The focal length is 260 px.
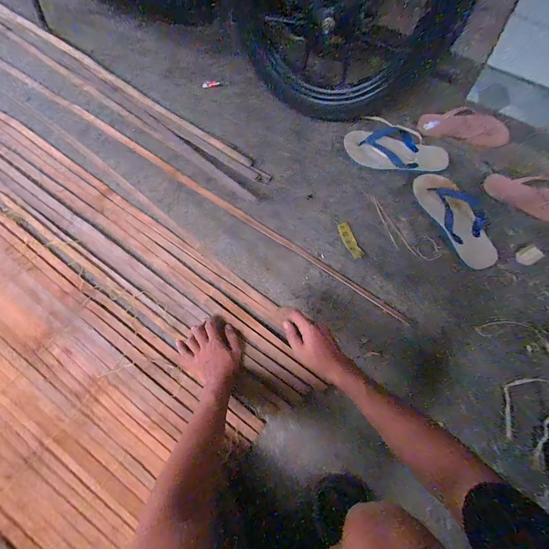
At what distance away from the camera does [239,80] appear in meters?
0.753

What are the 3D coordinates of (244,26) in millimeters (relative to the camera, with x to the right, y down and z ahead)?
(-78, -651, 668)

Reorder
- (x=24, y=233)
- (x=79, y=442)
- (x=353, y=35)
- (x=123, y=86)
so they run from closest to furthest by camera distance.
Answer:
(x=79, y=442), (x=353, y=35), (x=24, y=233), (x=123, y=86)

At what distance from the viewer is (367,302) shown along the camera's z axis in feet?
1.982

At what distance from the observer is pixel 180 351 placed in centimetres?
57.9

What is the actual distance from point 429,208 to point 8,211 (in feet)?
3.591

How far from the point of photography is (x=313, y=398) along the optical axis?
56.0 centimetres

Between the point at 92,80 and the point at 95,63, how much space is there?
7.6cm

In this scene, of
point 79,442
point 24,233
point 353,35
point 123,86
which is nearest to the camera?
point 79,442

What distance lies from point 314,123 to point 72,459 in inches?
39.30

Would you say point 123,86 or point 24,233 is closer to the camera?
point 24,233

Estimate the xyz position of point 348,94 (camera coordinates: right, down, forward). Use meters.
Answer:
(0.190, -0.461, 0.651)

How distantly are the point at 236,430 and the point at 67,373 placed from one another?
15.66 inches

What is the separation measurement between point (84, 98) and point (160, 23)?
309 millimetres

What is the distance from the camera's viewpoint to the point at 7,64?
798mm

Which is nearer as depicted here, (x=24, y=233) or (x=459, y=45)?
(x=459, y=45)

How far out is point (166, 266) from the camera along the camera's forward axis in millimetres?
628

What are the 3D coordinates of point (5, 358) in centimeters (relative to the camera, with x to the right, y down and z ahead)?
(-60.8, 18.9, 57.6)

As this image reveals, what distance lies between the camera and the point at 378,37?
22.49 inches

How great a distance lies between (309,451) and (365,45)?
0.911m

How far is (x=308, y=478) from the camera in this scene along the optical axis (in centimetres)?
51.7

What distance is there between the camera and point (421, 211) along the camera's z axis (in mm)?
662

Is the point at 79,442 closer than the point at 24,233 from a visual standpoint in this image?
Yes
